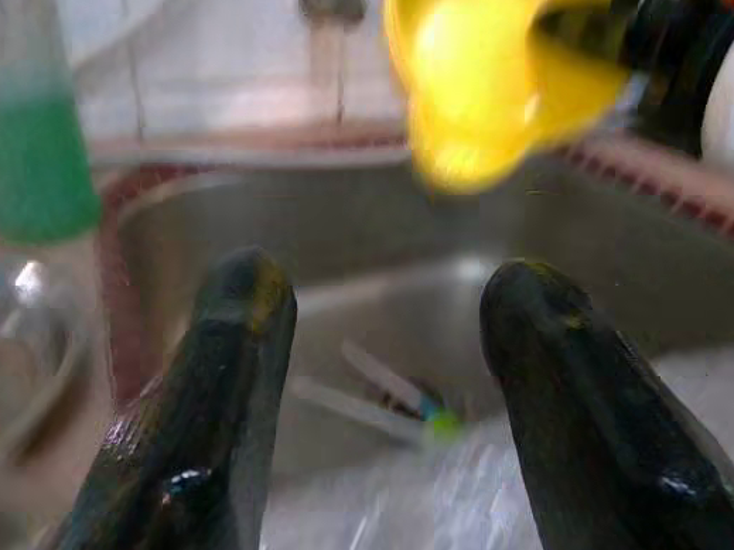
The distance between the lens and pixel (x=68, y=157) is 31.0 centimetres.
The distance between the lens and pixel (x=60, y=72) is 29.1 centimetres.
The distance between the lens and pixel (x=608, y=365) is 7.1 centimetres.
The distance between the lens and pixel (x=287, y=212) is 48.5 centimetres.
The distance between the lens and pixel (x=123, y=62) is 45.3 centimetres.
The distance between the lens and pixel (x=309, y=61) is 52.3 centimetres.
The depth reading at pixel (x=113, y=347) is 24.8 centimetres.
